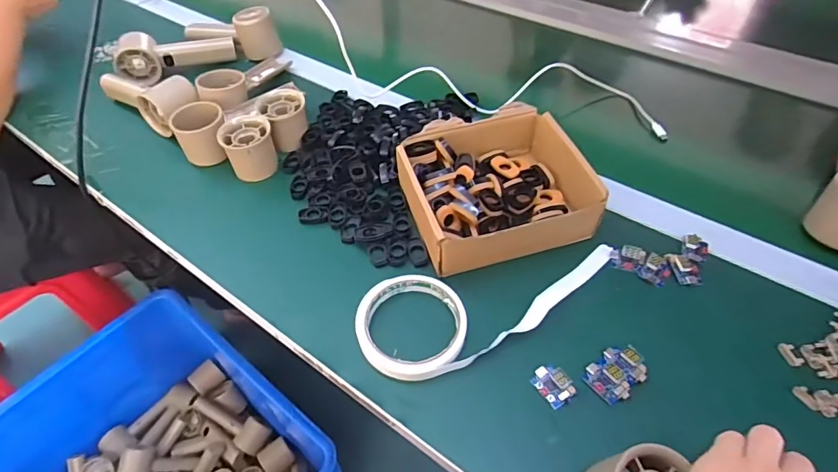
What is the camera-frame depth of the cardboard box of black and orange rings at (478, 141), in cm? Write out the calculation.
Opposite edges: (409, 212), (590, 164)
Real span across the line of sight: about 18.9 cm
Span in the image = sqrt((590 - 409)^2 + (212 - 164)^2) = 187 px
Focal length: about 490 px
Depth = focal length * real span / span in the image = 490 * 18.9 / 187 = 49.5 cm
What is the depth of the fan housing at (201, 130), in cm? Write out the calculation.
Opposite edges: (199, 100), (199, 167)
Real span across the line of sight: about 7.7 cm
Span in the image = 167 - 100 = 67 px
Depth = focal length * real span / span in the image = 490 * 7.7 / 67 = 56.3 cm
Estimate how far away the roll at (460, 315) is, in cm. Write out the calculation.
Opposite edges: (357, 307), (600, 270)
Real span across the line of sight: about 21.6 cm
Span in the image = sqrt((600 - 357)^2 + (307 - 270)^2) = 246 px
Depth = focal length * real span / span in the image = 490 * 21.6 / 246 = 43.0 cm
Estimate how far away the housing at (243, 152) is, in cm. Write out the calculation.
Opposite edges: (248, 114), (248, 182)
Real span across the line of sight: about 7.7 cm
Span in the image = 182 - 114 = 68 px
Depth = focal length * real span / span in the image = 490 * 7.7 / 68 = 55.5 cm
